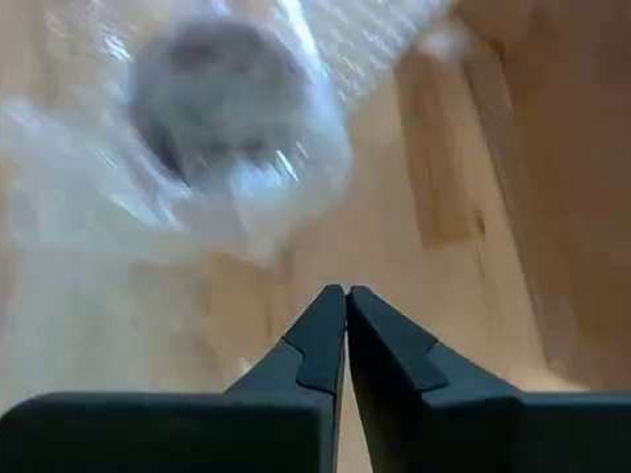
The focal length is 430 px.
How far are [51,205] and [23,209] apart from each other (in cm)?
1.6

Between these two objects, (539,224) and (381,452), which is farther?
(539,224)

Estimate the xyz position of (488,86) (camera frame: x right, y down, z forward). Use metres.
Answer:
(0.110, -0.096, 0.271)

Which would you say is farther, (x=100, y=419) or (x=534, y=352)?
(x=534, y=352)

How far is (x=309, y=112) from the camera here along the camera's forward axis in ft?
0.856

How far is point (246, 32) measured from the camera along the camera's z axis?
0.260 metres

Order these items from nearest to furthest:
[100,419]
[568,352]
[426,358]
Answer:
[100,419], [426,358], [568,352]

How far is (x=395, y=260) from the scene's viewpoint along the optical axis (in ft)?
0.846

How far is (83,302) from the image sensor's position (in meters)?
0.248

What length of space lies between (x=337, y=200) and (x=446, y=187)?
6.8 cm

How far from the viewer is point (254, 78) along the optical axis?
0.848ft

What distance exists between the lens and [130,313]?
24.9 cm

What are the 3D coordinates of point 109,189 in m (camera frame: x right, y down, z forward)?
(-0.121, -0.028, 0.250)

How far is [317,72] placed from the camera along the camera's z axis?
10.36 inches

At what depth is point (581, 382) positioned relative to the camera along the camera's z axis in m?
0.232

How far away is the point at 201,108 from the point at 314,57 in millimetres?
76

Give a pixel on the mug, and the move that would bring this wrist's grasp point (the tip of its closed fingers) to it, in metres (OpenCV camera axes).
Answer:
(212,91), offset (-0.073, -0.106, 0.147)

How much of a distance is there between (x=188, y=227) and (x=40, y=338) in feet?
0.348
